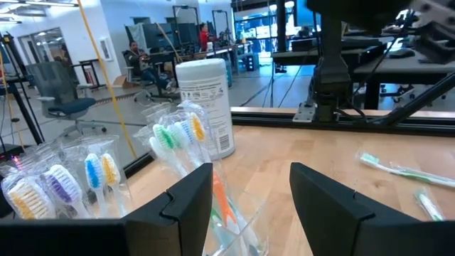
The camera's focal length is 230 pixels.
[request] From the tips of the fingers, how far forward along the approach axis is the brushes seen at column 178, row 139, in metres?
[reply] 0.122 metres
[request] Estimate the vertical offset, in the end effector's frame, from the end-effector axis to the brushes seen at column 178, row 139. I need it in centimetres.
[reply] down by 3.4 centimetres
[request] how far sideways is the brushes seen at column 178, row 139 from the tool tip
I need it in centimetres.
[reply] left by 6.2 centimetres
